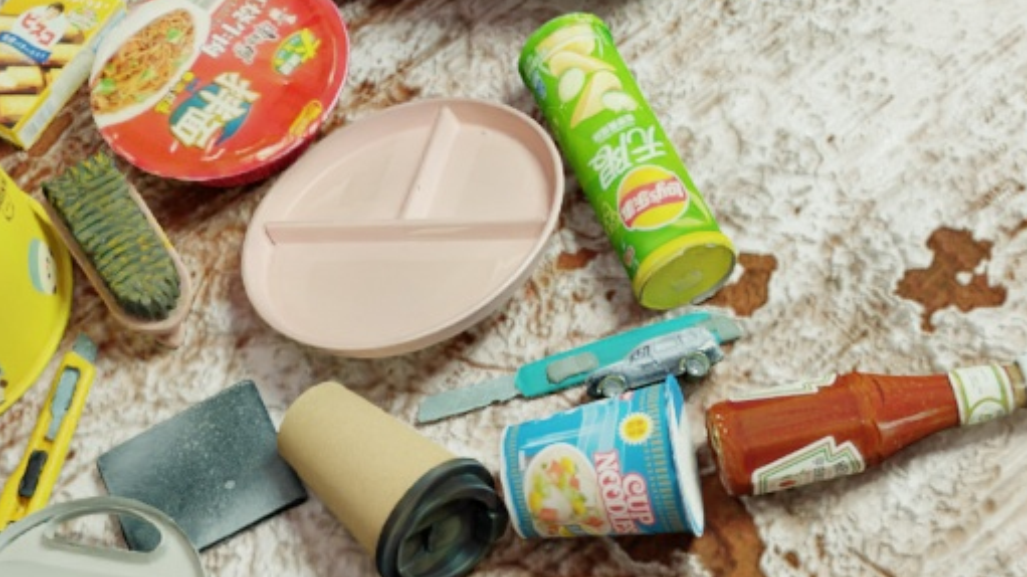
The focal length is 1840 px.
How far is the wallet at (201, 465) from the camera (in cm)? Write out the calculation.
Edges: (107, 493), (269, 413)
Actual size across the line of sight ≈ 11.8 cm
Size in the image = √((269 - 107)² + (493 - 413)²) = 181 px
Distance = focal length · actual size / size in the image = 1840 · 11.8 / 181 = 120.0 cm
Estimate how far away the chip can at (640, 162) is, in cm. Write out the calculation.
Edges: (551, 19), (702, 301)
Actual size across the line of sight ≈ 21.7 cm
Size in the image = √((702 - 551)² + (301 - 19)²) = 320 px
Distance = focal length · actual size / size in the image = 1840 · 21.7 / 320 = 124.8 cm
